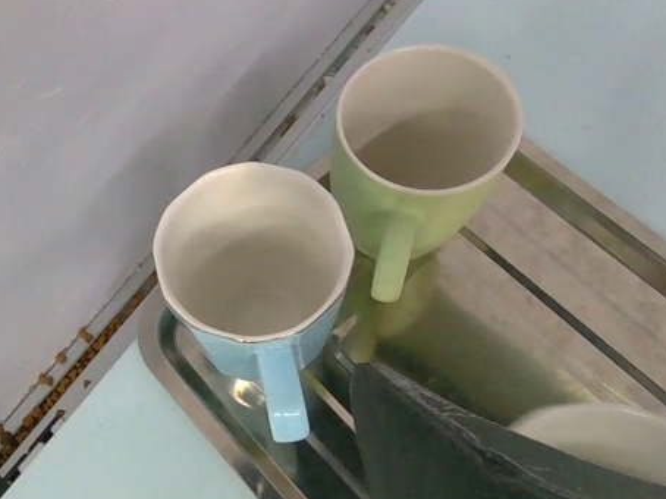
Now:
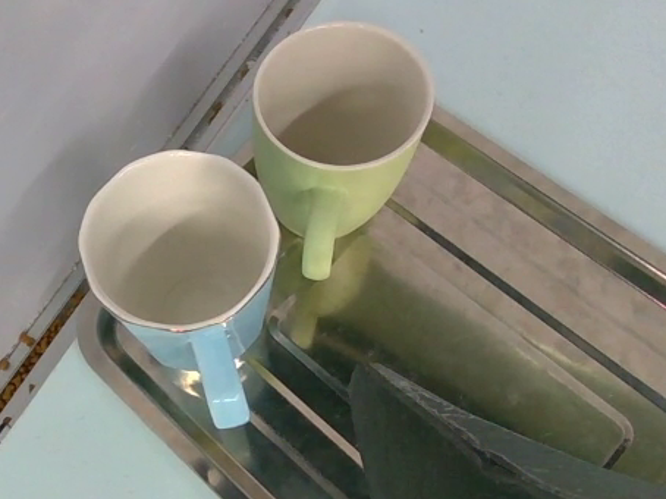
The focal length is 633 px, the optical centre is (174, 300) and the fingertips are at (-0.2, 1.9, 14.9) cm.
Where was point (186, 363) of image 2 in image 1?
[245, 373]
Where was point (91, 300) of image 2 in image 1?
[154, 302]
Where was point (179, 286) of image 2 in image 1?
[247, 297]
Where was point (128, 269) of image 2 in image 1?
[198, 275]
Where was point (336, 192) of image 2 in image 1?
[412, 216]
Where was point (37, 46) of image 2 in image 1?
[127, 51]
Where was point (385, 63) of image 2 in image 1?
[473, 89]
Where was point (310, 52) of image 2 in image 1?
[397, 73]
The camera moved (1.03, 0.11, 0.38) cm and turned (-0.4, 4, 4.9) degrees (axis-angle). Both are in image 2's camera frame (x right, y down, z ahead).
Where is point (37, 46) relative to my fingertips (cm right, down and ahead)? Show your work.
Same point in image 1: (127, 51)
Lens distortion: small
Without the rotation = (127, 51) rotated by (0.4, -4, -4.9) degrees = (60, 51)
Disparity in x = 60 - 37 = 23 px
Pixels from centre = 60 - 174 = -114 px
Depth = (focal length * move right - pixels from centre * move ahead) / disparity = (633 * 1.03 - (-114) * 0.38) / 23 = (651.99 - (-43.32)) / 23 = 695.31 / 23 = 30.2 cm
Right of the camera = (x - centre x) * depth / focal length = (37 - 174) * 30.2 / 633 = -6.5 cm
Down from the camera = (y - centre y) * depth / focal length = (46 - 300) * 30.2 / 633 = -12.1 cm
Offset = (right, down, depth) - fingertips = (-6.5, -12.1, 30.2) - (-0.2, 1.9, 14.9) = (-6.3, -14.0, 15.3) cm
Between the fingers? no
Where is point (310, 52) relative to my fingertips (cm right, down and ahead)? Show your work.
Same point in image 1: (397, 73)
Lens distortion: small
Without the rotation = (397, 73) rotated by (0.4, -4, -4.9) degrees = (329, 57)
Disparity in x = 329 - 310 = 19 px
Pixels from centre = 329 - 174 = 155 px
Depth = (focal length * move right - pixels from centre * move ahead) / disparity = (633 * 1.03 - 155 * 0.38) / 19 = (651.99 - 58.9) / 19 = 593.09 / 19 = 31.2 cm
Right of the camera = (x - centre x) * depth / focal length = (310 - 174) * 31.2 / 633 = 6.7 cm
Down from the camera = (y - centre y) * depth / focal length = (52 - 300) * 31.2 / 633 = -12.2 cm
Offset = (right, down, depth) - fingertips = (6.7, -12.2, 31.2) - (-0.2, 1.9, 14.9) = (6.9, -14.1, 16.3) cm
Between the fingers? no
